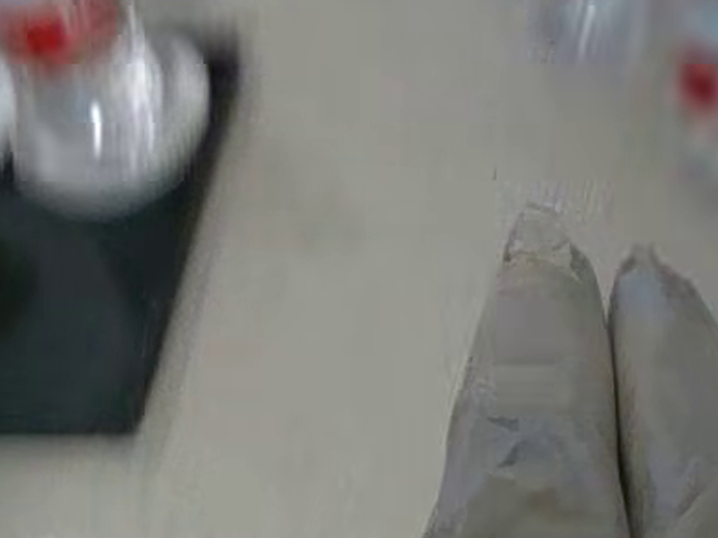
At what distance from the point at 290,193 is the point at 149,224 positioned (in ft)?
0.224

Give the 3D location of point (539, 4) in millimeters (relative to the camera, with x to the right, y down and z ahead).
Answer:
(97, -139, 629)

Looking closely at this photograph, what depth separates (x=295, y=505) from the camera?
46.7 centimetres

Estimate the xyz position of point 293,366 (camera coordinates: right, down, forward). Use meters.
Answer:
(-0.026, 0.043, 0.512)

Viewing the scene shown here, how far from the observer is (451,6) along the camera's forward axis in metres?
0.653

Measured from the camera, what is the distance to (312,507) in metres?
0.464

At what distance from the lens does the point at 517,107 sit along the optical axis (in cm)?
59.5

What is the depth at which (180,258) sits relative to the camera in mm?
565

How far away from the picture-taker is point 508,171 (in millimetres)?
566

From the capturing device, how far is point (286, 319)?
1.743ft

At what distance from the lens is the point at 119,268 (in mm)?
570

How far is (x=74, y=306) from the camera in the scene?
56.1cm

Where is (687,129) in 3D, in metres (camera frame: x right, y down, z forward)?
(0.156, -0.066, 0.549)

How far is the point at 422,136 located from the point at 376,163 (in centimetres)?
2.8
